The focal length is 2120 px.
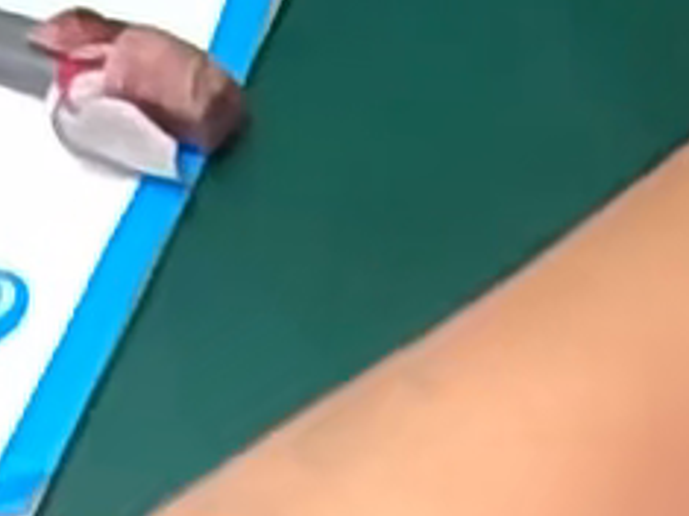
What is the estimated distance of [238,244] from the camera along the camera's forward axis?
0.376 metres

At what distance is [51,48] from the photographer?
38.6 centimetres

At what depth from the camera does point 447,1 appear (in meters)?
0.400

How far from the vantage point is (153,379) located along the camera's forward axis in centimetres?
35.4

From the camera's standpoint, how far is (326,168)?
0.385 meters

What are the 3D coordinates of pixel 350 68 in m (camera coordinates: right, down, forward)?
(0.001, -0.035, 0.394)

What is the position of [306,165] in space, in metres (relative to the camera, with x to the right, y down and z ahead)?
(-0.007, -0.017, 0.384)

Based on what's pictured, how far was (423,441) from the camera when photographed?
24.6 centimetres

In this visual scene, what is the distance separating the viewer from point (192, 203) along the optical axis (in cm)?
37.4

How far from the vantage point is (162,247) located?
368 mm

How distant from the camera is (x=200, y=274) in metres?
0.370
